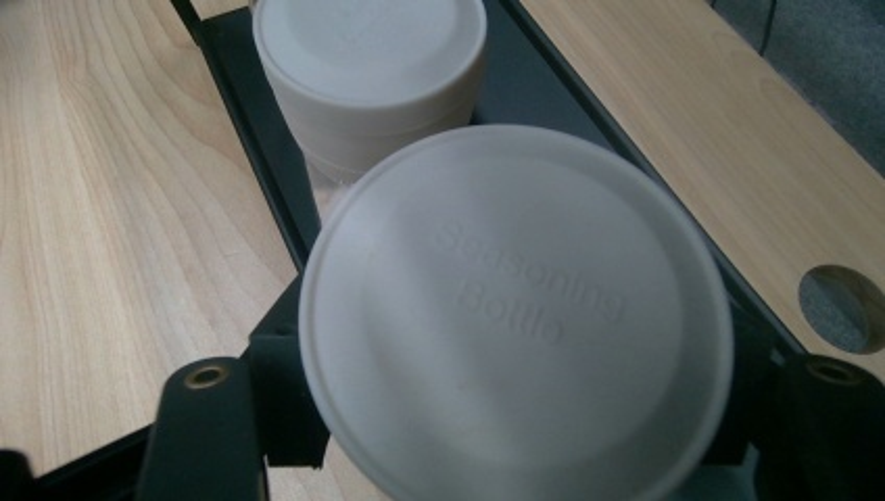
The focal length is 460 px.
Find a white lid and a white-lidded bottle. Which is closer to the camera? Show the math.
White lid: at (516, 314), depth ~ 7.0 cm
White-lidded bottle: at (372, 49), depth ~ 9.9 cm
Comparison: 7.0 < 9.9
Closer: white lid
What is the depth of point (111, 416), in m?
0.201
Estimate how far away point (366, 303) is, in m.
0.072
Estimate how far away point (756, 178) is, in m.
0.264
